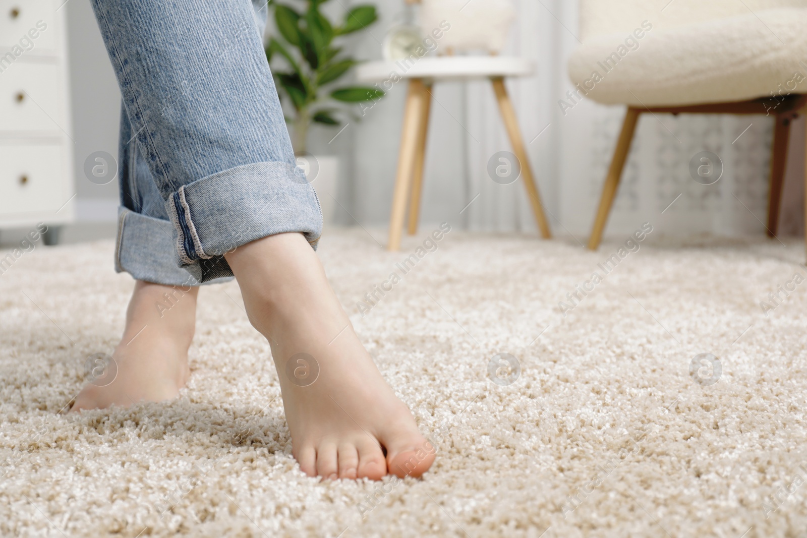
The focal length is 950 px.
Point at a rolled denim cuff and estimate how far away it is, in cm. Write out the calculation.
Pixel: (240, 214)
Edges: (175, 236), (312, 188)
Size in pixels = √((312 − 175)² + (236 − 188)²) = 145 px
Actual size ≈ 14.3 cm
Depth = focal length × actual size ÷ size in pixels = 950 × 14.3 ÷ 145 = 93.7 cm
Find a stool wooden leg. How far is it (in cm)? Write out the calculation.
Pixel: (406, 159)
Edges: (393, 249), (419, 78)
Size in pixels = √((419 − 393)² + (249 − 78)²) = 173 px
Actual size ≈ 39.5 cm
Depth = focal length × actual size ÷ size in pixels = 950 × 39.5 ÷ 173 = 216.9 cm
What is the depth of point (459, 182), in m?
2.898
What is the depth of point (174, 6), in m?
0.940
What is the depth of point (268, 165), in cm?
94.2
